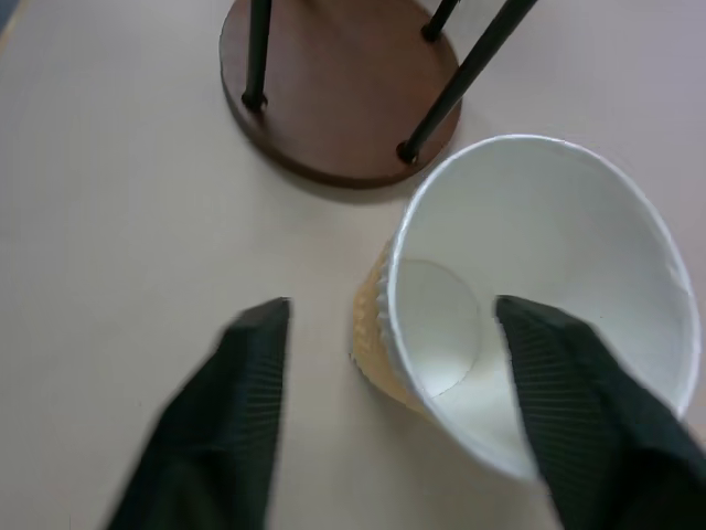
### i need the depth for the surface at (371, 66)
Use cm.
About 18.4 cm from the camera.

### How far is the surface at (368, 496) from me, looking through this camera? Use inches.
About 5.7 in.

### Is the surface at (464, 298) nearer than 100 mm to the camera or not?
nope

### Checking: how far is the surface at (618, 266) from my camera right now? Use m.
0.129 m, roughly.

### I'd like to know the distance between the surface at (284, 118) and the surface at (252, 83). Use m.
approx 0.017 m

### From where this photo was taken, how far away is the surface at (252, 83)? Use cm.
15.7 cm.

